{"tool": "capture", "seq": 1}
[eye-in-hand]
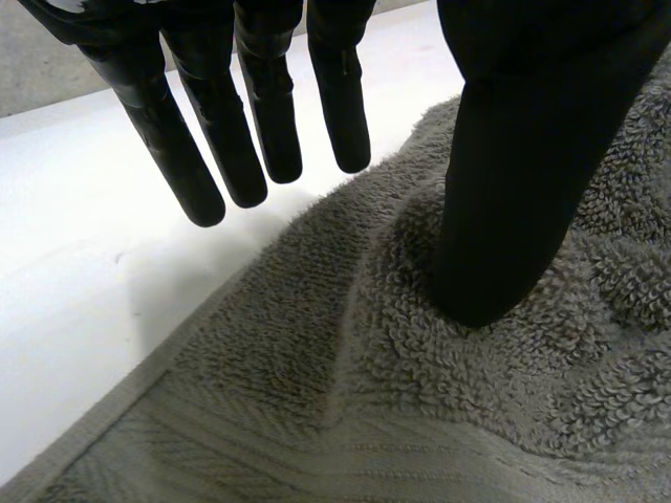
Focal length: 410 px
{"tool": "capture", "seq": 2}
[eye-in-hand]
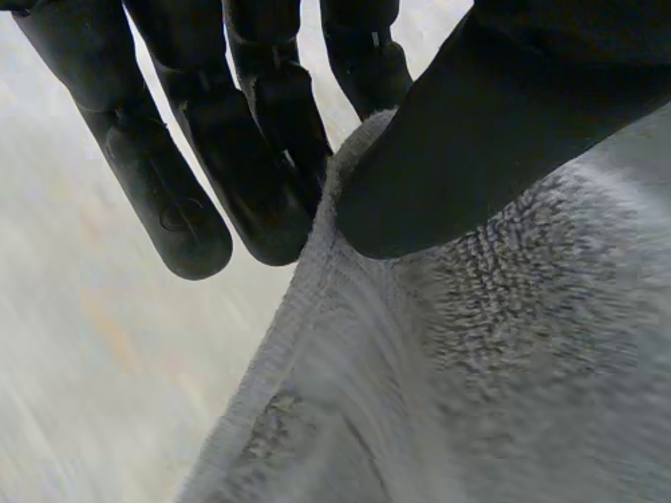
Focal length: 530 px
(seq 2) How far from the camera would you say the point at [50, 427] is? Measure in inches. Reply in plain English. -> Measured from the camera, the point at [50, 427] is 21.6 inches away.
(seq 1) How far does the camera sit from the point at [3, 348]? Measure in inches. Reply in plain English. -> From the look of it, the point at [3, 348] is 6.2 inches from the camera.
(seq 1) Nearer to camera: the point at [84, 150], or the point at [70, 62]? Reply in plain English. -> Of the point at [84, 150] and the point at [70, 62], the camera is closer to the point at [84, 150].
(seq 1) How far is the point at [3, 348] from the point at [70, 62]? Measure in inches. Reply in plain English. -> Straight-line distance, the point at [3, 348] to the point at [70, 62]: 22.0 inches.
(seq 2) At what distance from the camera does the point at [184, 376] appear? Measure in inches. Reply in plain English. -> The camera is separated from the point at [184, 376] by 22.1 inches.
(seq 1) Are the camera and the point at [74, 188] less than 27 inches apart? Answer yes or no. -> yes
